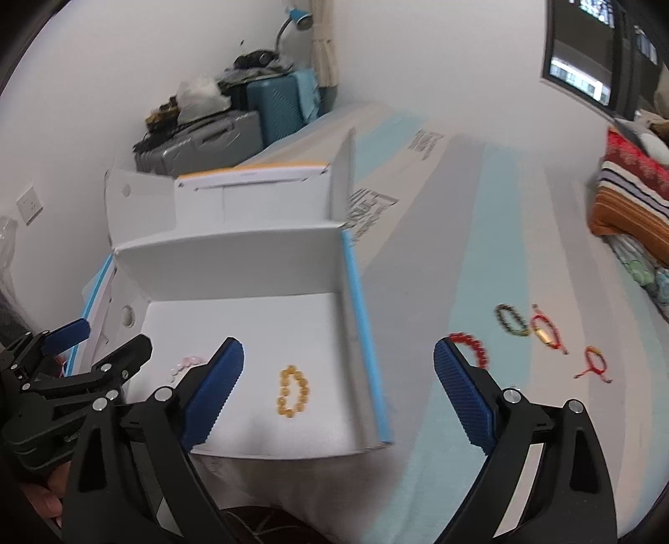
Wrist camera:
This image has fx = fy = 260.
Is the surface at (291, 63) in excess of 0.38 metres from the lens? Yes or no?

yes

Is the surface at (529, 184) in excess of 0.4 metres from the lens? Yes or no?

yes

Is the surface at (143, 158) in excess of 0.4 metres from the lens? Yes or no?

yes

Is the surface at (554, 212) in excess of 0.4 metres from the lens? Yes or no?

yes

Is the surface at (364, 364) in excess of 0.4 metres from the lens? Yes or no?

no

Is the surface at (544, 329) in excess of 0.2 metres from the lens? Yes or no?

yes

